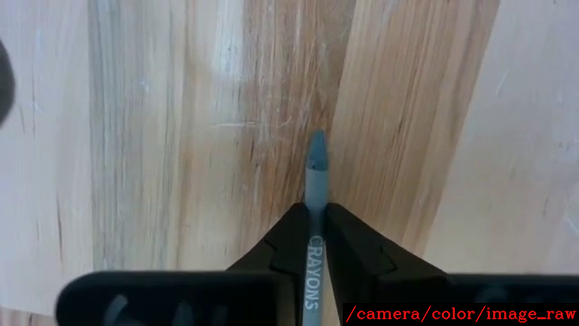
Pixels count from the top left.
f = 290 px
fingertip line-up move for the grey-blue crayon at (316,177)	0.2 cm left, 1.7 cm up
